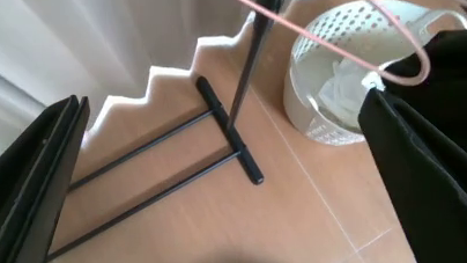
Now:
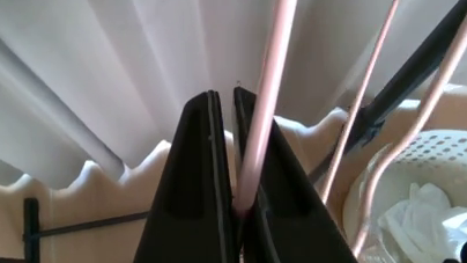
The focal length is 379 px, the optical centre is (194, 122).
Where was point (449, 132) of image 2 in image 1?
[349, 5]
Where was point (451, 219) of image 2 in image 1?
[365, 78]
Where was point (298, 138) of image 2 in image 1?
[227, 50]
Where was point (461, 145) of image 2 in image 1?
[362, 14]
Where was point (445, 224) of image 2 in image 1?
[363, 84]
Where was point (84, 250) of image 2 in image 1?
[69, 218]
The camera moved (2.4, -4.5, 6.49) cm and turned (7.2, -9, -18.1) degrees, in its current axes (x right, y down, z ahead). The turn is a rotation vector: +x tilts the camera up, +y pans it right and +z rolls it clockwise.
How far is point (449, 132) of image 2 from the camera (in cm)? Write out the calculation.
Match in image 1: (349, 5)
Lens distortion: small
Without the rotation = (349, 5) rotated by (-7.2, 9, 18.1) degrees = (442, 113)
Shift in y = 113 − 132 = -19 px
Pixels from centre = 113 − 122 = -9 px
Depth = (focal length × move down − pixels from centre × move ahead) / shift = (379 × (-4.5) − (-9) × 6.49) / (-19) = (-1705.5 − (-58.41)) / (-19) = -1647.09 / (-19) = 86.7 cm
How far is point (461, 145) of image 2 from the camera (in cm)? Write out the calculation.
Match in image 1: (362, 14)
Lens distortion: small
Without the rotation = (362, 14) rotated by (-7.2, 9, 18.1) degrees = (455, 126)
Shift in y = 126 − 145 = -19 px
Pixels from centre = 126 − 122 = 4 px
Depth = (focal length × move down − pixels from centre × move ahead) / shift = (379 × (-4.5) − 4 × 6.49) / (-19) = (-1705.5 − 25.96) / (-19) = -1731.46 / (-19) = 91.1 cm
